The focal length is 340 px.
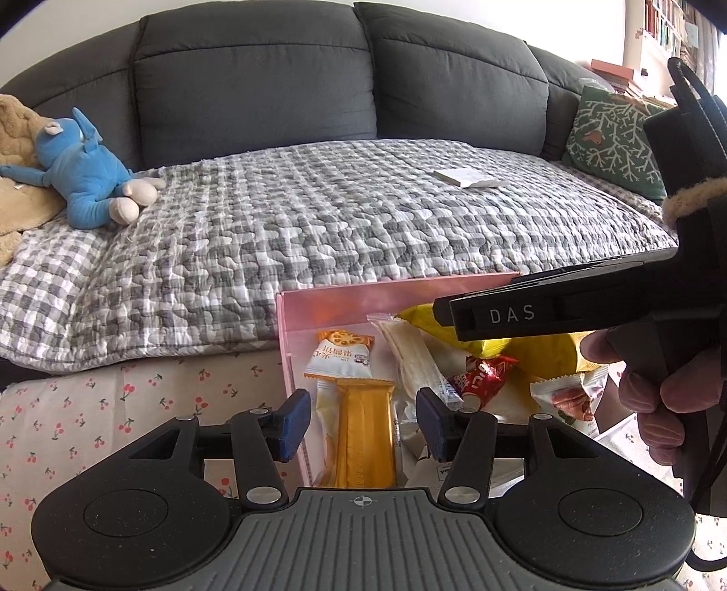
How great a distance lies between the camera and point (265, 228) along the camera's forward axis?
0.346 m

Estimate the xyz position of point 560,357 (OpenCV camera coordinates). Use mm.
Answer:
(144, 31, 218)

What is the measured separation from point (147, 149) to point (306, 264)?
56.9cm

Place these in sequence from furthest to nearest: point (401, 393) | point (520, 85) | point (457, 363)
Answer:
point (520, 85) → point (457, 363) → point (401, 393)

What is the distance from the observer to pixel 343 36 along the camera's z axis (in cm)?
63.0

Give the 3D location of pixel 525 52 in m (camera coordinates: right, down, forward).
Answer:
(0.530, -0.857, 0.769)

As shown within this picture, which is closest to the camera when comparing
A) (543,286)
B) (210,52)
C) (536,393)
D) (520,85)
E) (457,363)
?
(543,286)

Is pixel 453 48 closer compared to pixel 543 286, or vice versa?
pixel 543 286

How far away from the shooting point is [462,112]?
743mm

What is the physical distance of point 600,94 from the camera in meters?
0.755

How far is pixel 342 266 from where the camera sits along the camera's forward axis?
0.329 m

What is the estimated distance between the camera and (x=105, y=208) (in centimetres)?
39.1

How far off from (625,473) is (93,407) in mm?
353

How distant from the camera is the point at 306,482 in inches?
6.22

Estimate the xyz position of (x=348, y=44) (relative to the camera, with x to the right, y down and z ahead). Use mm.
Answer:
(-38, -663, 640)

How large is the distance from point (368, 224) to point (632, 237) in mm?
536

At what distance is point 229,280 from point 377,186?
242mm

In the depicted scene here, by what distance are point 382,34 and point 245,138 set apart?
0.457 m

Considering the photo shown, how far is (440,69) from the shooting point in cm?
68.9

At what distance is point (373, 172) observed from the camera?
507 mm

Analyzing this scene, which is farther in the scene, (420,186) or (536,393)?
(420,186)

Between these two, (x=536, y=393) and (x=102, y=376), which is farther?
(x=102, y=376)

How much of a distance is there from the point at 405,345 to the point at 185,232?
0.891 feet
